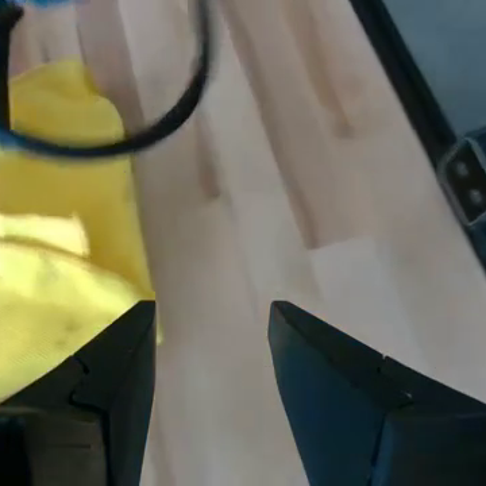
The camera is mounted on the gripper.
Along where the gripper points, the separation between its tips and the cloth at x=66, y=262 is 15.6cm.
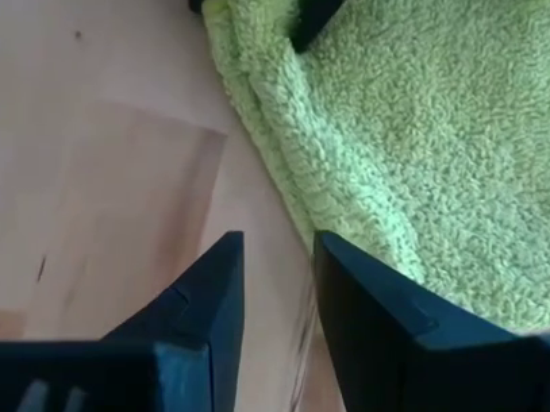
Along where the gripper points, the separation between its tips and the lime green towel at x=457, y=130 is 4.9cm.
